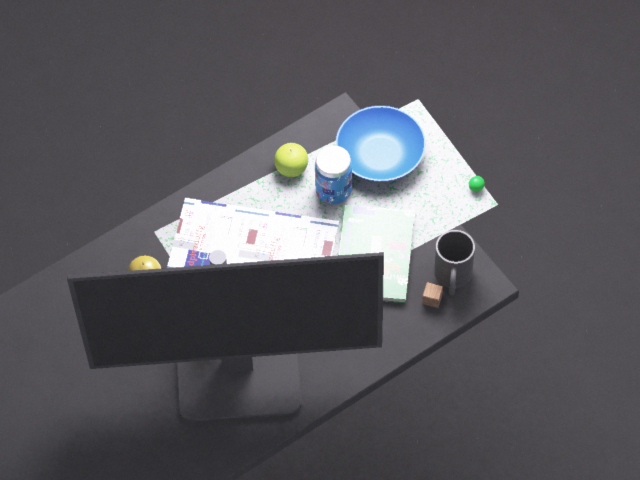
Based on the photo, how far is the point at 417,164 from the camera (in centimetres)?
371.1

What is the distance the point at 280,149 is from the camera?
3.720m

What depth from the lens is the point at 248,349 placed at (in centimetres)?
343.6

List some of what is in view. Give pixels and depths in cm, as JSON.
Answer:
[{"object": "mug", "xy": [454, 259], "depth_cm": 364.6}, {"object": "cube", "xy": [432, 295], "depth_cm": 357.7}]

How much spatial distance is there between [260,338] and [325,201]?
406 millimetres

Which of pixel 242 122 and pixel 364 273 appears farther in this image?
pixel 242 122

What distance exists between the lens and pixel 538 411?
14.379 feet

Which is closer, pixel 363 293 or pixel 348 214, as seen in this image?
pixel 363 293

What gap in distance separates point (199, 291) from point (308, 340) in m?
0.268

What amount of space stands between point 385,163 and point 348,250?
21.3 cm

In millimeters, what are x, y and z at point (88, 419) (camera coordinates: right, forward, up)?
(-413, 3494, -320)

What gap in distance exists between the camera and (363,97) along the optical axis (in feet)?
15.847

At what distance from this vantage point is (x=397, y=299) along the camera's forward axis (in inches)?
141.69

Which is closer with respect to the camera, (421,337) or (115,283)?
(115,283)

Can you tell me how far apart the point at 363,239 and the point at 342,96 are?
340 mm

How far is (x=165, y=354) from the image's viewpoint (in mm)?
3429

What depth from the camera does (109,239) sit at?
368.6cm

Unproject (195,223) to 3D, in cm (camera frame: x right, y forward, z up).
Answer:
(-23.5, 370.0, 3.1)
